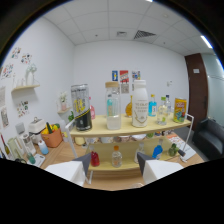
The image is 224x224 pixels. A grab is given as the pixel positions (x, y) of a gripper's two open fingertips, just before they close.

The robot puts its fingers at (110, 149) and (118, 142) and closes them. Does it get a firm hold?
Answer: No

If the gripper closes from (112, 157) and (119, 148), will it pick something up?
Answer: Yes

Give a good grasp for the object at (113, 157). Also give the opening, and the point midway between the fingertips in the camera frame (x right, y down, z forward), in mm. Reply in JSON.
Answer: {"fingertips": [[108, 155], [124, 151]], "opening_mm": 59, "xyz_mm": [17, 148, 292]}

